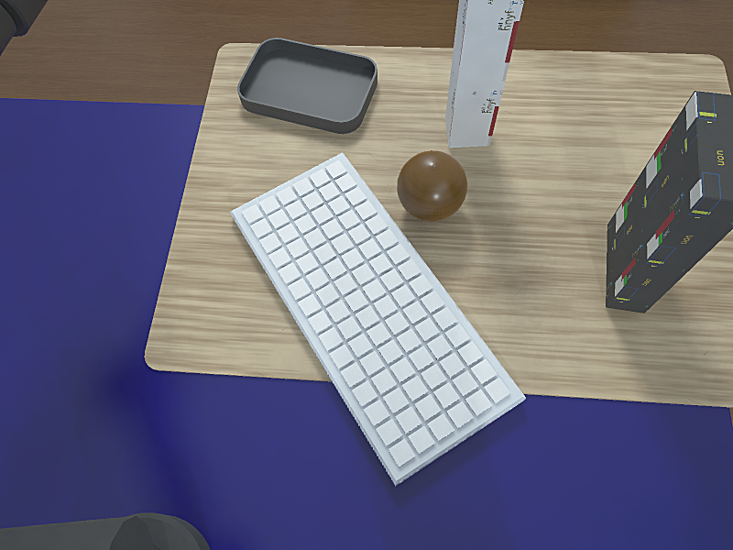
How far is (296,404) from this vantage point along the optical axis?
0.515 metres

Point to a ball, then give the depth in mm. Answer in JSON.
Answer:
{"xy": [432, 186], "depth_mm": 529}

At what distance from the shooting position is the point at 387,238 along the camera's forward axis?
559 millimetres

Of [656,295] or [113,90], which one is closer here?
[656,295]

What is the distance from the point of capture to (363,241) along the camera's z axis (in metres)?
0.562

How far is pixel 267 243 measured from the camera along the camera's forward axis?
56.2cm

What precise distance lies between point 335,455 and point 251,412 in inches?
3.26

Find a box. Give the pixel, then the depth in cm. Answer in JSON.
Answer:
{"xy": [673, 206], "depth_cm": 41.3}

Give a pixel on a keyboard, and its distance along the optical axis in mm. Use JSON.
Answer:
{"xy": [376, 317], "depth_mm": 525}

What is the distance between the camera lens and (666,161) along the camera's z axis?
0.440 meters

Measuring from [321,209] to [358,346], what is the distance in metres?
0.145

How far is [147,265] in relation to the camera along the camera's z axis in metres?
0.579

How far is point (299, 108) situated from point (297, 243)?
17.6 centimetres

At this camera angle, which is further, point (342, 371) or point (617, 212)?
point (617, 212)

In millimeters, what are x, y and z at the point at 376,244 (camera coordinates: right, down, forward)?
(9, -29, 557)

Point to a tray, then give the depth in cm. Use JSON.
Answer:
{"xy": [309, 85], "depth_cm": 66.1}

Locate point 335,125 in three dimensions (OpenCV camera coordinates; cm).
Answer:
(-3.2, -15.8, 62.3)

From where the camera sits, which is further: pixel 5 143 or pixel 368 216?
pixel 5 143

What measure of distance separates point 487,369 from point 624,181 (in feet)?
0.825

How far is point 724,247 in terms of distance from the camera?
0.559 m

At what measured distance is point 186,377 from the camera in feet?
1.737
